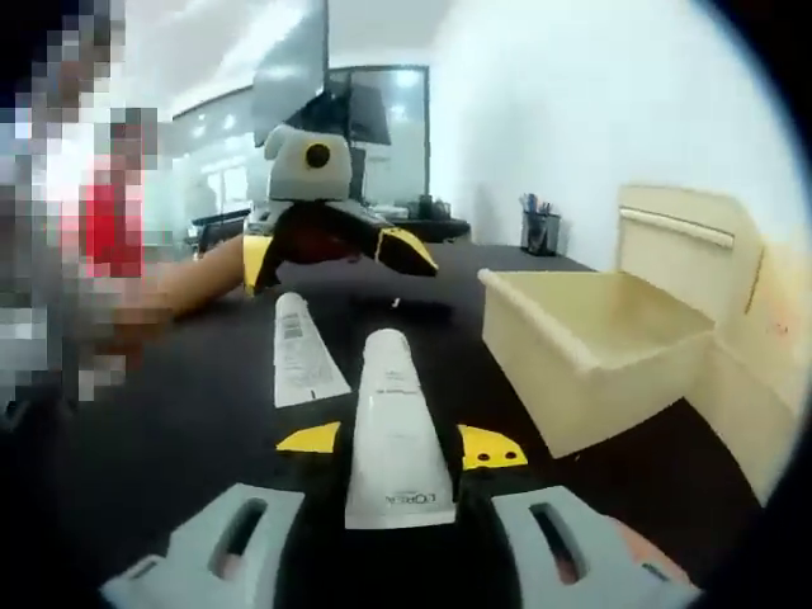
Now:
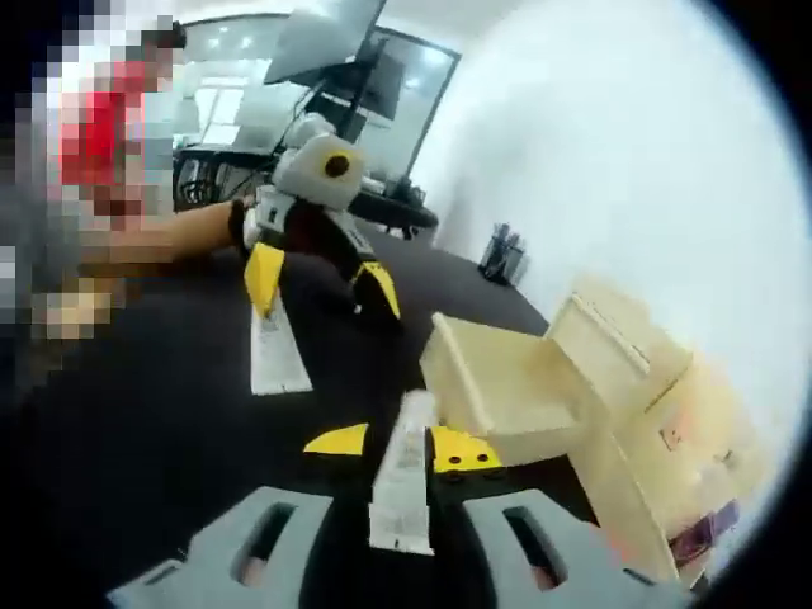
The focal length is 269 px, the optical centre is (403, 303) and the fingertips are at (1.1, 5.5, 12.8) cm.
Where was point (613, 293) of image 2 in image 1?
[657, 185]
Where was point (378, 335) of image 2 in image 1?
[427, 324]
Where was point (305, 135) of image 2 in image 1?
[277, 141]
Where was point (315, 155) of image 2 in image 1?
[292, 154]
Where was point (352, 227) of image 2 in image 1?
[360, 209]
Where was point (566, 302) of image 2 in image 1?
[619, 224]
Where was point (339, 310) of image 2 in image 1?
[377, 310]
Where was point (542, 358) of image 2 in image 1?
[618, 288]
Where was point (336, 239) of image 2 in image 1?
[346, 222]
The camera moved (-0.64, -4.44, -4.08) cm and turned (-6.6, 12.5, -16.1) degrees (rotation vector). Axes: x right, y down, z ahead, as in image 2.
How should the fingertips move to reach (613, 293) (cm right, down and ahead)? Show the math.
In image 1: (657, 185)
Lens distortion: too large to triangulate
Depth: about 20.1 cm
Right of the camera: about 20.3 cm
Down from the camera: about -1.0 cm
Offset = (right, down, depth) - fingertips = (20.3, -1.0, 20.1) - (1.1, 5.5, 12.8) = (19.2, -6.5, 7.3) cm
Between the fingers? no
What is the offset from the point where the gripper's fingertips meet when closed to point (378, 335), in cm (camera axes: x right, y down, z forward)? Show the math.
In image 1: (427, 324)
Lens distortion: small
With the camera's turn undone = (427, 324) rotated by (6.6, -12.5, 16.1) degrees = (366, 291)
Shift in y = 291 - 335 = -44 px
Pixels from centre = 291 - 303 = -12 px
Depth = (focal length * move down - pixels from centre * move ahead) / shift = (269 * (-4.44) - (-12) * (-4.08)) / (-44) = (-1194.36 - 48.96) / (-44) = -1243.32 / (-44) = 28.3 cm
Right of the camera = (x - centre x) * depth / focal length = (378 - 403) * 28.3 / 269 = -2.6 cm
Down from the camera = (y - centre y) * depth / focal length = (335 - 303) * 28.3 / 269 = 3.4 cm
Offset = (right, down, depth) - fingertips = (-2.6, 3.4, 28.3) - (1.1, 5.5, 12.8) = (-3.7, -2.1, 15.5) cm
Between the fingers? no
